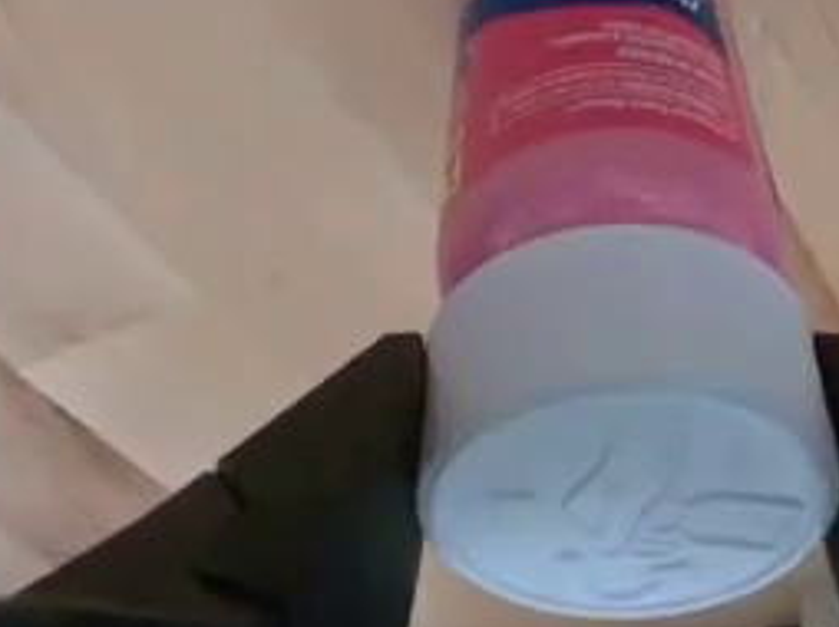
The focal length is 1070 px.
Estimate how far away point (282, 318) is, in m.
0.186
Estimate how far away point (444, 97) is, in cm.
15.5
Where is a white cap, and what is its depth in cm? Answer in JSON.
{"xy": [635, 480], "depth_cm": 8.7}
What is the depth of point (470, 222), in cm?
10.4
